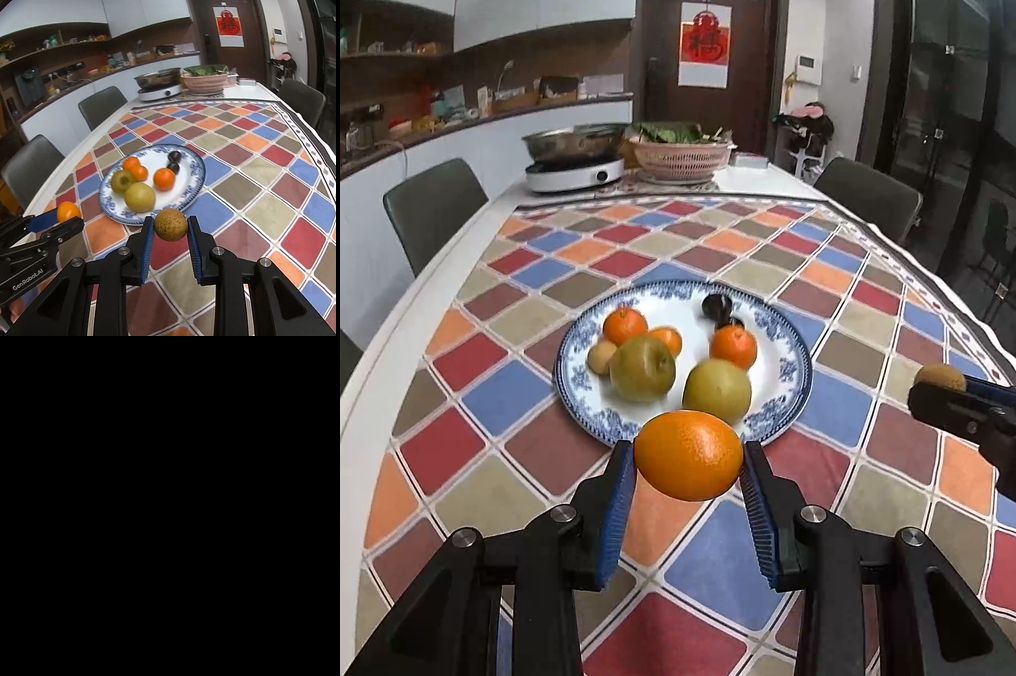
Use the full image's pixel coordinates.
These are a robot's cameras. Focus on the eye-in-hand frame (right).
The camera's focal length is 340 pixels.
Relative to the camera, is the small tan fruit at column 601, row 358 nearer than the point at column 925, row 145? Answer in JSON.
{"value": true}
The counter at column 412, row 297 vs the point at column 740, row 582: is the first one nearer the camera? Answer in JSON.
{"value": false}
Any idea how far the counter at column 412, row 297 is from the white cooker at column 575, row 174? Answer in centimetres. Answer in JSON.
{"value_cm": 44.2}
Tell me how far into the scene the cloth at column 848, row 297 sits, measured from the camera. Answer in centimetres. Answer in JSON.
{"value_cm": 39.8}
